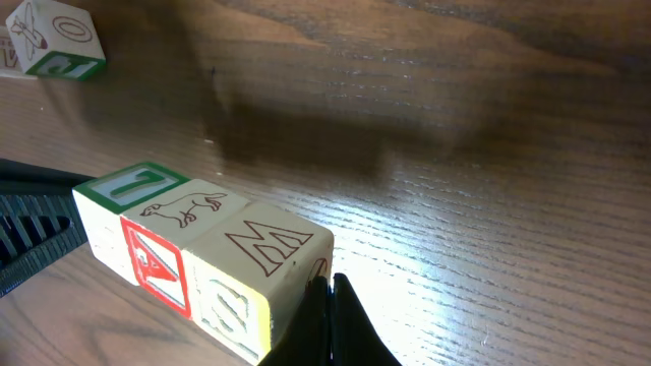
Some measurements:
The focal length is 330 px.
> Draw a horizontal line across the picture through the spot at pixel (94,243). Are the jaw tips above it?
no
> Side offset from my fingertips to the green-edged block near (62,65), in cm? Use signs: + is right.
-15
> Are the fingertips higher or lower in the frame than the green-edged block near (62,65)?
lower
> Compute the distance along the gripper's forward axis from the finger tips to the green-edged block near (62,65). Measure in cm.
12
